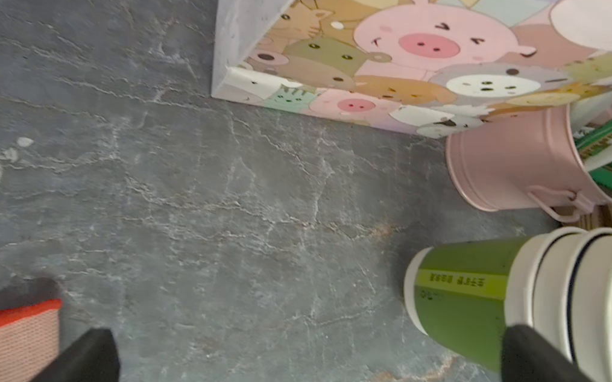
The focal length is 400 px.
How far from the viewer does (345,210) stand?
32.4 cm

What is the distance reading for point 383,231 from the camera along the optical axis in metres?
0.338

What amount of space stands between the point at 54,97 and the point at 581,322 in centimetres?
30.2

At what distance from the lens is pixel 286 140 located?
30.6 centimetres

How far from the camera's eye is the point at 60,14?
244mm

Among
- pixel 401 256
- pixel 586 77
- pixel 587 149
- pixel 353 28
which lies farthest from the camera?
pixel 401 256

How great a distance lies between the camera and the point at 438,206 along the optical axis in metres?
0.364

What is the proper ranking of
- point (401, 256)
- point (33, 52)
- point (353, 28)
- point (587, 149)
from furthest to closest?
1. point (401, 256)
2. point (587, 149)
3. point (33, 52)
4. point (353, 28)

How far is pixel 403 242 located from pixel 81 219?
9.34 inches

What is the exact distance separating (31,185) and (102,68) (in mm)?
79

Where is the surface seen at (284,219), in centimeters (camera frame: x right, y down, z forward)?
(-1.5, 1.7, 30.2)

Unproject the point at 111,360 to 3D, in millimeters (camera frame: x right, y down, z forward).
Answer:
(-46, 37, 103)

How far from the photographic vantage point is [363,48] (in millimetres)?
178

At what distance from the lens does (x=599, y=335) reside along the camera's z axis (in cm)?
19.1

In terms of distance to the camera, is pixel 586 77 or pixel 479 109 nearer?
pixel 586 77

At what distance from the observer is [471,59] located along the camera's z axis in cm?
17.5

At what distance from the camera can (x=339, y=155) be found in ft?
1.068

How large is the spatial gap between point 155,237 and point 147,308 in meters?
0.039

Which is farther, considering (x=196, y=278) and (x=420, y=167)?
(x=420, y=167)

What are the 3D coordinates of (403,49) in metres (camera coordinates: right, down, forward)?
(0.043, -0.060, 0.175)

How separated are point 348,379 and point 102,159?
22.2cm

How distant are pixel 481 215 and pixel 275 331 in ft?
0.707

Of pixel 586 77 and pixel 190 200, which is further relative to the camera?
pixel 190 200
